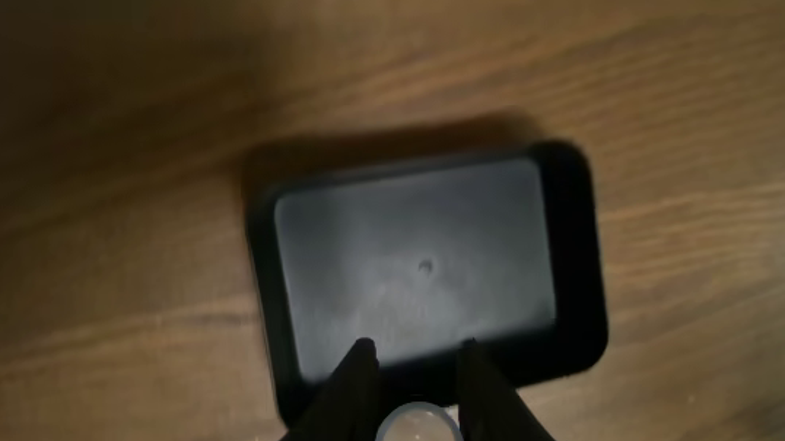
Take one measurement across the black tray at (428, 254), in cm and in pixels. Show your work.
Real size ≈ 18.3 cm
Opposite edges: (263, 308), (599, 257)
Apparent size = √((599 - 263)² + (308 - 257)²) = 340 px
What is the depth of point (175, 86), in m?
0.25
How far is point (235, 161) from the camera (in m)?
0.26
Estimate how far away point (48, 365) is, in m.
0.24
